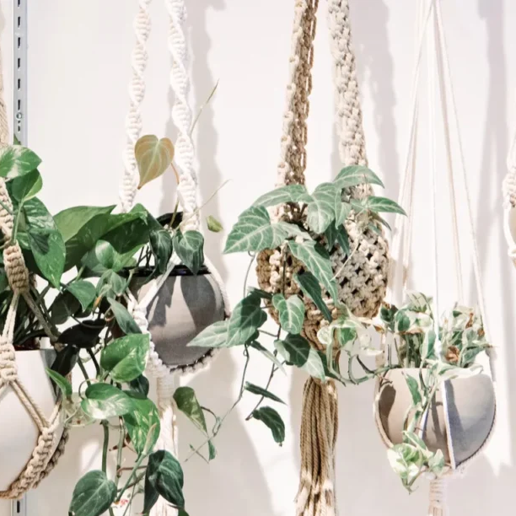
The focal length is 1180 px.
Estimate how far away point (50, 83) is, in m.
1.698
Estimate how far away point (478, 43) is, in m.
1.652
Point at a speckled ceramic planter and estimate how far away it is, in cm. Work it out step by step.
Location: (457, 416)
Edges: (377, 402), (494, 421)
Span in the image = sqrt((494 - 377)^2 + (421 - 402)^2) = 119 px
Physical span: about 13.9 cm
Distance from the camera = focal length * physical span / span in the image = 1180 * 13.9 / 119 = 137.8 cm
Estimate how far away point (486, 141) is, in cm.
165.0
